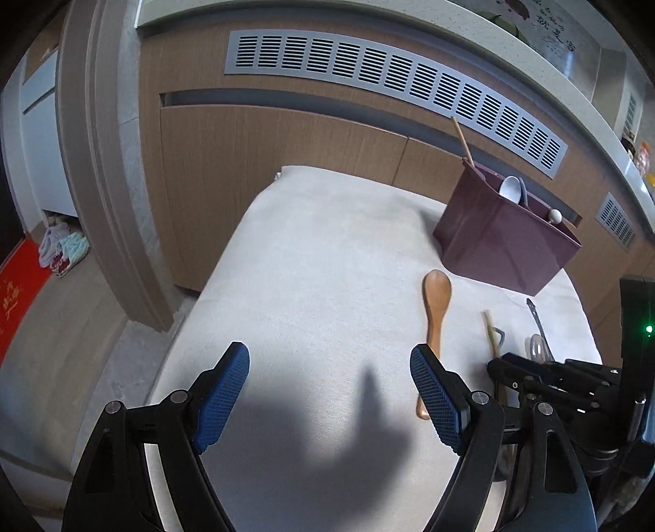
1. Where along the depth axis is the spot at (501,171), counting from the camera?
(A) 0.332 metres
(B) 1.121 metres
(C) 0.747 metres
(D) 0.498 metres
(A)
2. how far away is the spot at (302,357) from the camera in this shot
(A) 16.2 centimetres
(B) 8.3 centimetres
(A)
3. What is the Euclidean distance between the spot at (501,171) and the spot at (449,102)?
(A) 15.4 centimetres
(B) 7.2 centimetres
(A)
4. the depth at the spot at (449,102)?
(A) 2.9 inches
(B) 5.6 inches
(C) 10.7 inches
(C)
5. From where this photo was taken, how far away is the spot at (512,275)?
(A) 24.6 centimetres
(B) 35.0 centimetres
(A)
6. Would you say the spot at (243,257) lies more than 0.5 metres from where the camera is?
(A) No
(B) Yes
(A)
